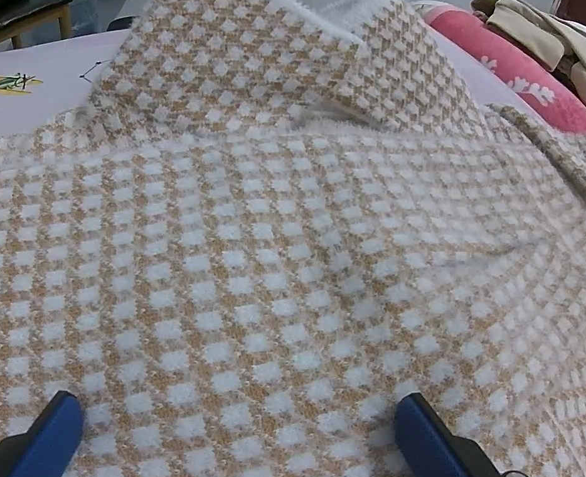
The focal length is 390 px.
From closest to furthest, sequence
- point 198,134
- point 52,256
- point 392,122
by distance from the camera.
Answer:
point 52,256, point 198,134, point 392,122

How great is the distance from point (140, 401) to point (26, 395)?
0.125 feet

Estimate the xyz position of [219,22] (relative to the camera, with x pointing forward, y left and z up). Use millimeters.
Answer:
(184, 34, 119)

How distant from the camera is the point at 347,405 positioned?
0.367 ft

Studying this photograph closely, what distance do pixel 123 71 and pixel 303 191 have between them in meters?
0.12

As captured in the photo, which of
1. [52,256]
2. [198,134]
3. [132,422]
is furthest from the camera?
[198,134]

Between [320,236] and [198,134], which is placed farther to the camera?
[198,134]

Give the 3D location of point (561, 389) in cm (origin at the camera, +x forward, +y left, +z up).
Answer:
(13.1, -12.2, -5.9)

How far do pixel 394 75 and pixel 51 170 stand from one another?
0.21m

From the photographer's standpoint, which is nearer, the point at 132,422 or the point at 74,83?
the point at 132,422

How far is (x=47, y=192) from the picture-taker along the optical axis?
0.14 metres

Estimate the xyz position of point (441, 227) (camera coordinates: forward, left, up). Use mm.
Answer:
(161, -65, 6)

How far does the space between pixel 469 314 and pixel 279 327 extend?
0.247 ft

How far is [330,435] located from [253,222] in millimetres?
83

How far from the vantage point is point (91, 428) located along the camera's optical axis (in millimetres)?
91

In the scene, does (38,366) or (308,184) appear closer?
(38,366)

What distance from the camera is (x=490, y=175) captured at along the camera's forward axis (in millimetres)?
194

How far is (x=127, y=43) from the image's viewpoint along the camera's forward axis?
0.18 meters

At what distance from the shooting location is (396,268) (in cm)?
14.5

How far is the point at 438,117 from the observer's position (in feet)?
0.79

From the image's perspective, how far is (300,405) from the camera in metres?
0.11

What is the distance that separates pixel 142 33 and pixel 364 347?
0.19 metres

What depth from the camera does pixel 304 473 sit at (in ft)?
0.31
